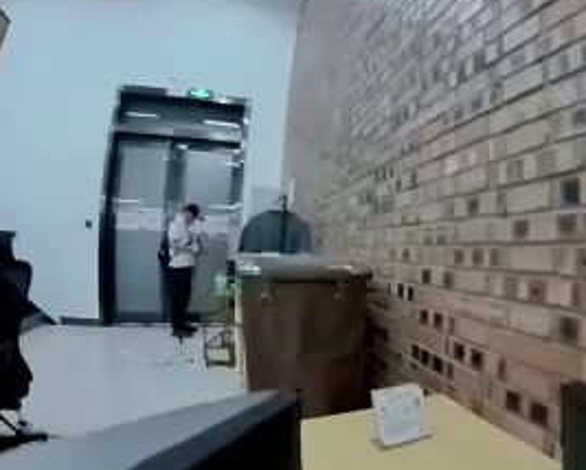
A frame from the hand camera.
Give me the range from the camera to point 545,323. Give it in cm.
about 45.8 cm
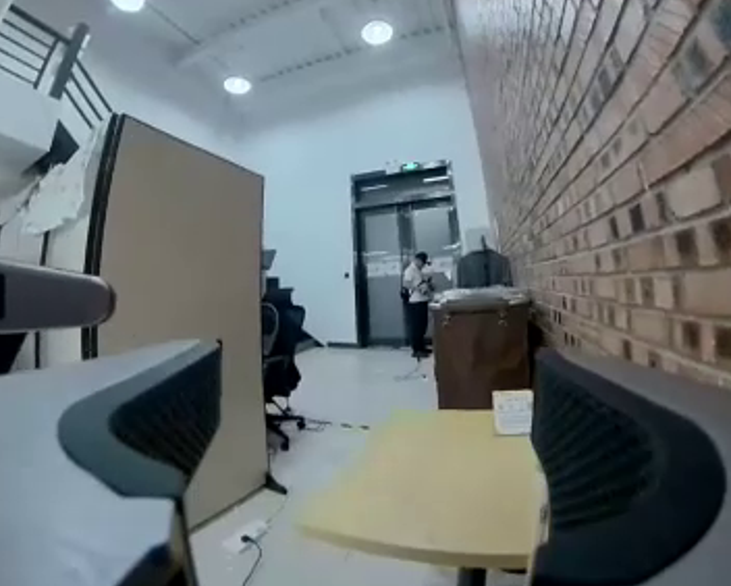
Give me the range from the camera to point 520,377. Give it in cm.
about 120.4 cm
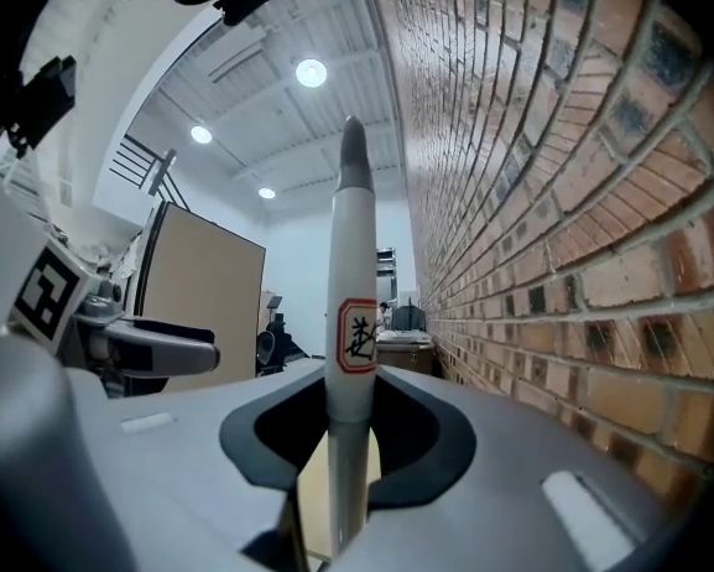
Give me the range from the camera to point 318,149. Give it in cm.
about 435.3 cm
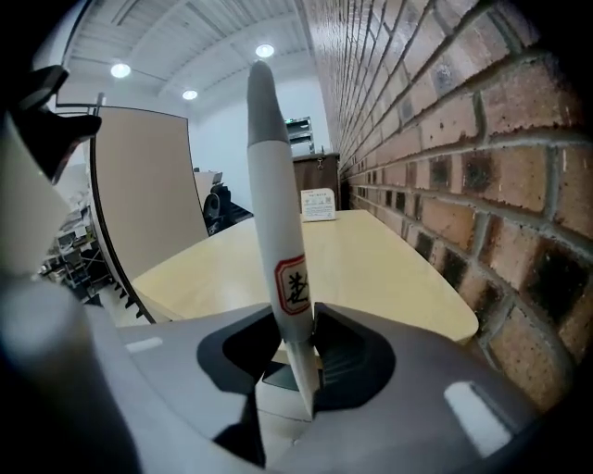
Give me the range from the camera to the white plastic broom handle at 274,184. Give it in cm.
about 6.2 cm
